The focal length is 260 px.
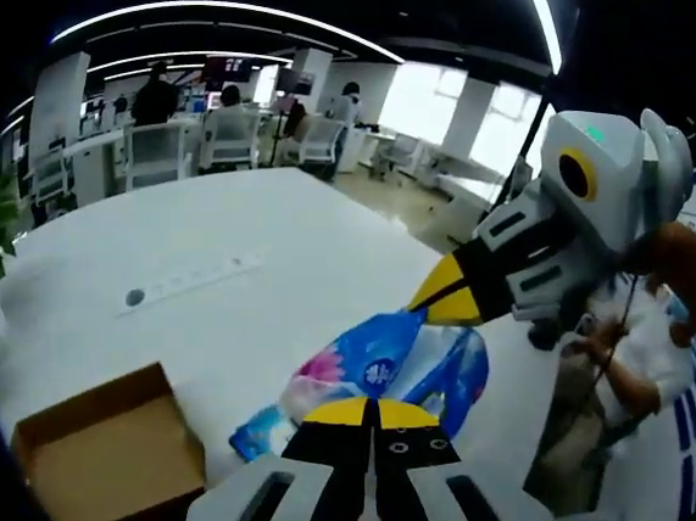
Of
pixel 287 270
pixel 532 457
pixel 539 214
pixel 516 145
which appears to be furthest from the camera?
pixel 516 145

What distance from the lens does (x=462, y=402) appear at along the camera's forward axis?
13.0 centimetres

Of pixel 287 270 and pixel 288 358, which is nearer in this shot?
pixel 288 358

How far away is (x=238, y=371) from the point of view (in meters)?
0.285

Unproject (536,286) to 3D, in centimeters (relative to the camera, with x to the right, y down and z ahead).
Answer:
(10.8, 1.4, 11.9)

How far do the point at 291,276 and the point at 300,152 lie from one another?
2452mm

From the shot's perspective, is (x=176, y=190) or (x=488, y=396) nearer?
(x=488, y=396)

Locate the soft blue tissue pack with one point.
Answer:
[390,368]

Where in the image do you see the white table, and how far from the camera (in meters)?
(250, 244), 0.525 meters

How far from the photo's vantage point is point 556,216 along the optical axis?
121mm

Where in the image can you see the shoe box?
(105, 460)

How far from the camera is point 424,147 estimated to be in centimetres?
400.3

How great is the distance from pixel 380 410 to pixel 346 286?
390 mm

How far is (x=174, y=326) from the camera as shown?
0.310 meters

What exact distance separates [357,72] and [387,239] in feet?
18.745

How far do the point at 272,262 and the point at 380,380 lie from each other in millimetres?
403

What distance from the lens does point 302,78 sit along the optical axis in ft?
9.158

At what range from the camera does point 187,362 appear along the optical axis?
27.2cm

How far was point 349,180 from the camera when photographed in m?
3.578

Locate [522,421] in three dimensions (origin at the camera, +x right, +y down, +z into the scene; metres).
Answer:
(0.270, 0.254, 0.277)
